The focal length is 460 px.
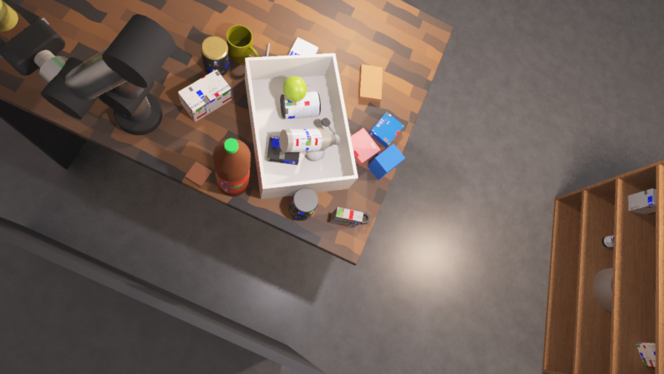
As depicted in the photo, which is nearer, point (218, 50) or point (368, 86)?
point (218, 50)

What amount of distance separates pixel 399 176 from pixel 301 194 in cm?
117.2

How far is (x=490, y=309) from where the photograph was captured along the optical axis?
2239 mm

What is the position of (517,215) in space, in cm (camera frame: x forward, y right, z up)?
(239.6, 96.4, -14.8)

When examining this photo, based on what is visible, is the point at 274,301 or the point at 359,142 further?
the point at 274,301

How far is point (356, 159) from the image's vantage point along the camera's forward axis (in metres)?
1.40

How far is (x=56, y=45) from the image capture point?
1.08 metres

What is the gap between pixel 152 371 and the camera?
74.54 inches

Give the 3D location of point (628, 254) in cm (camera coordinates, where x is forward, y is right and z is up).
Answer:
(195.8, 125.6, -28.8)

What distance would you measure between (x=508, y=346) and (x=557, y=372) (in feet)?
0.75

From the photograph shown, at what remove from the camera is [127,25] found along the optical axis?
880mm

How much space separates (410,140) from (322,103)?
3.456 ft

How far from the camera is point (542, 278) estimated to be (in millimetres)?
2332

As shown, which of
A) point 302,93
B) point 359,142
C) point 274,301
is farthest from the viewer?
point 274,301

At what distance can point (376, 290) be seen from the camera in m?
2.15

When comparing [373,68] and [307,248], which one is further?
[307,248]

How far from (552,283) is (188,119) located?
1938mm

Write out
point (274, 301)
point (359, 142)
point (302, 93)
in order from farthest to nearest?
point (274, 301)
point (359, 142)
point (302, 93)

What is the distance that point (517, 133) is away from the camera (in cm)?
252.3

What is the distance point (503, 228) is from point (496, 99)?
72.2cm

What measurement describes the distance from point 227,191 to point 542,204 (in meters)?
1.83

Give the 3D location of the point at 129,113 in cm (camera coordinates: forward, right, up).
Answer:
(114.4, -50.2, 18.3)

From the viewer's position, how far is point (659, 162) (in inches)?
72.61
